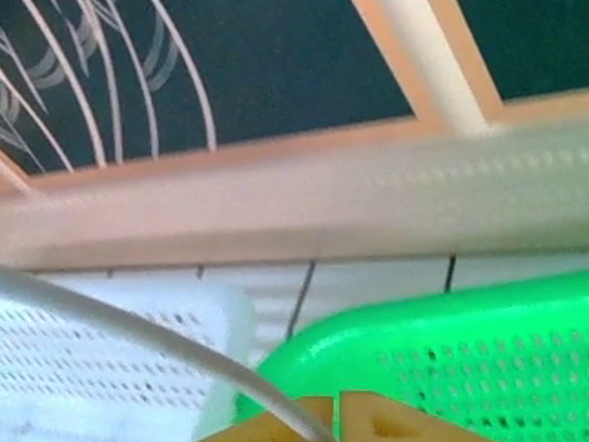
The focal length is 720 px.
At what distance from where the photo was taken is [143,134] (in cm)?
43.0

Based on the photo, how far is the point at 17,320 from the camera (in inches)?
18.49

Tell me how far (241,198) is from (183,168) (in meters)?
0.04

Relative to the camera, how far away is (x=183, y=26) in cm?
34.5

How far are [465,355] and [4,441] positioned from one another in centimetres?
36.9

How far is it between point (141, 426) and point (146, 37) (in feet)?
0.80

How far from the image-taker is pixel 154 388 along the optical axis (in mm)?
465

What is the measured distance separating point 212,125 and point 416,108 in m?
0.12

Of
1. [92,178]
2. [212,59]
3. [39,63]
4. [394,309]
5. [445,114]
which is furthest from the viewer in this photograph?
[92,178]

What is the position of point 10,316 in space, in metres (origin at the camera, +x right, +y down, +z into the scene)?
(-0.181, 0.060, 0.469)

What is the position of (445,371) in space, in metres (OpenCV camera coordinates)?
(0.063, 0.062, 0.304)

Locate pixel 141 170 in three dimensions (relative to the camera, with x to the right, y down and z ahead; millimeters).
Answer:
(-98, -33, 465)

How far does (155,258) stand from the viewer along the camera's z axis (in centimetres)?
55.8

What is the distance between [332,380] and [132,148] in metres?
0.21

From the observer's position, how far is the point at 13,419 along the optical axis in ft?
1.74

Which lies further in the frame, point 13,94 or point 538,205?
point 13,94

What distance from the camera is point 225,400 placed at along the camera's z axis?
0.31 meters

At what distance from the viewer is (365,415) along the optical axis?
0.276 feet

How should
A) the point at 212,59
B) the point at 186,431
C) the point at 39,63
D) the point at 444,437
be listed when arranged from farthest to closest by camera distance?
the point at 186,431 > the point at 39,63 > the point at 212,59 > the point at 444,437

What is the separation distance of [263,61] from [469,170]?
117 millimetres

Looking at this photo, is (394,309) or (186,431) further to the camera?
(186,431)

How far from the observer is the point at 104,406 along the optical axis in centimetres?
48.9

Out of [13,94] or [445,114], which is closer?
[445,114]
